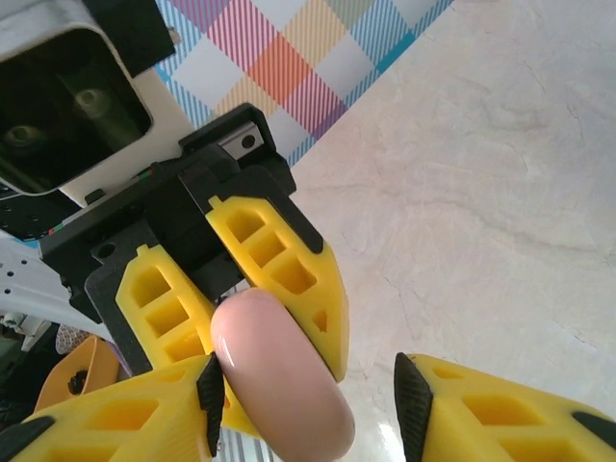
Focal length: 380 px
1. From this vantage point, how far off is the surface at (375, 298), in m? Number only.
0.443
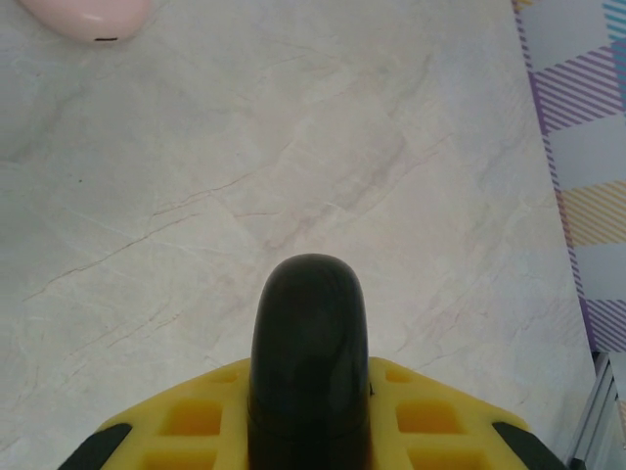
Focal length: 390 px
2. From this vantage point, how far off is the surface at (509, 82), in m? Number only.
0.445
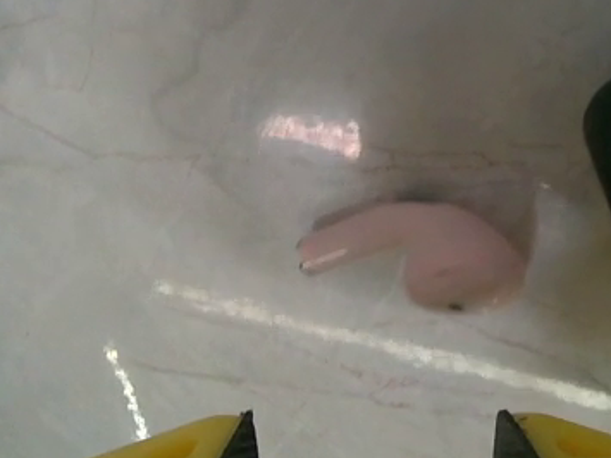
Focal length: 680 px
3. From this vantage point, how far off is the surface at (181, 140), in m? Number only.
0.105
